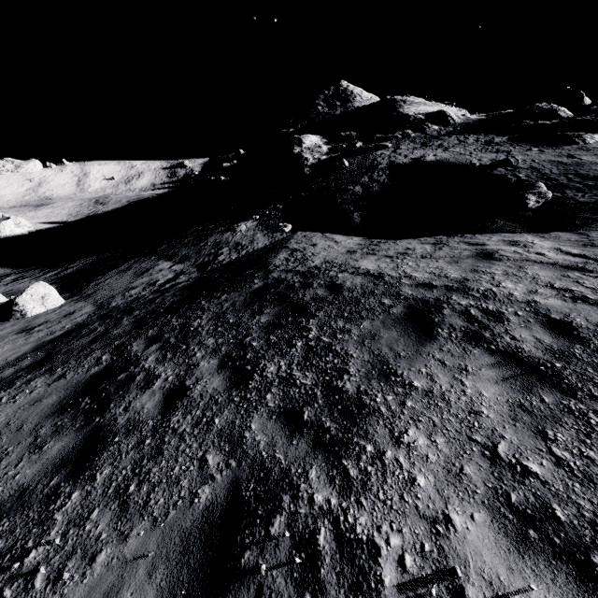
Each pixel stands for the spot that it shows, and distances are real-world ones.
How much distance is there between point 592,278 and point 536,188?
866 cm

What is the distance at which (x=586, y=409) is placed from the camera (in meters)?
3.25

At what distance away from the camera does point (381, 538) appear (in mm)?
2449

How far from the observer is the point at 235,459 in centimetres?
333

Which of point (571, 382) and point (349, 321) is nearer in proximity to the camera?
point (571, 382)

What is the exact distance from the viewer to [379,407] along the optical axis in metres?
3.58

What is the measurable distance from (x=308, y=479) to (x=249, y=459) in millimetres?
726

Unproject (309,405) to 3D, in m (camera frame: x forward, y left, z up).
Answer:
(3.84, -0.14, -1.36)

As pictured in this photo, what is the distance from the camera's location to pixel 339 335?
518cm

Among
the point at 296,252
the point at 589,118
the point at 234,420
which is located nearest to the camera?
the point at 234,420

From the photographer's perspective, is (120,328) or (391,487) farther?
(120,328)

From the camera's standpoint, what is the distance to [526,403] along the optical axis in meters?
3.40

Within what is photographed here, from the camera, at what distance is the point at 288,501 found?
2805 mm

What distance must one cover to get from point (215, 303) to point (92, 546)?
5.41 meters

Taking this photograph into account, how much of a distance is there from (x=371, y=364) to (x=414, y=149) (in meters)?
24.6

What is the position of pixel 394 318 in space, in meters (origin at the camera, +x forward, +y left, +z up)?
(5.33, -1.71, -0.34)

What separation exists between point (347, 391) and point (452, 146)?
24853 millimetres

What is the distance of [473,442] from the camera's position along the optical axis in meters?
3.07

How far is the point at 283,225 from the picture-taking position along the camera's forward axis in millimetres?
16516

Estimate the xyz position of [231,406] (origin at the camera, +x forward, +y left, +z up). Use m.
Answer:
(4.10, 0.93, -1.48)

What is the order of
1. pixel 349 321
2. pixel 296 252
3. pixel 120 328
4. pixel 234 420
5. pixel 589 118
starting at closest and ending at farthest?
1. pixel 234 420
2. pixel 349 321
3. pixel 120 328
4. pixel 296 252
5. pixel 589 118

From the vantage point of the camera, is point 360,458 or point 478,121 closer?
point 360,458

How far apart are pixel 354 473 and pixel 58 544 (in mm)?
2936
